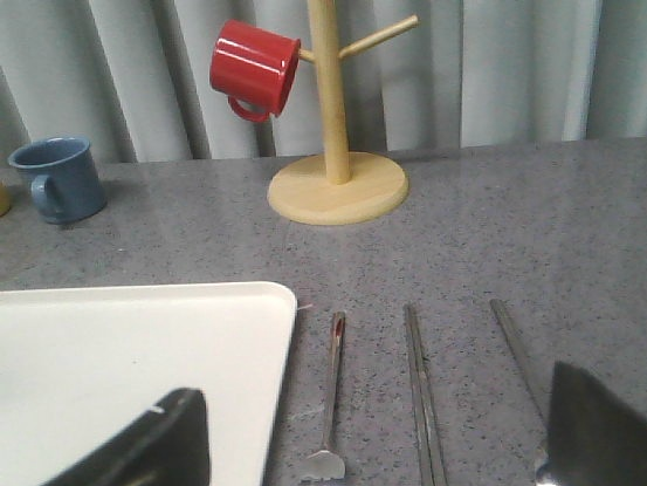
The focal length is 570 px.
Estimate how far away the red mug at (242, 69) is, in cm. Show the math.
True size ≈ 7.1 cm
Opposite edges: (212, 60), (290, 85)
Size in the image = √((290 − 212)² + (85 − 60)²) = 82 px
Distance = focal length × true size ÷ size in the image = 570 × 7.1 ÷ 82 = 49.4 cm
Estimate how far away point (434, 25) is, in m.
0.63
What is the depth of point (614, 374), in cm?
37.9
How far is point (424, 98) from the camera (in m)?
0.67
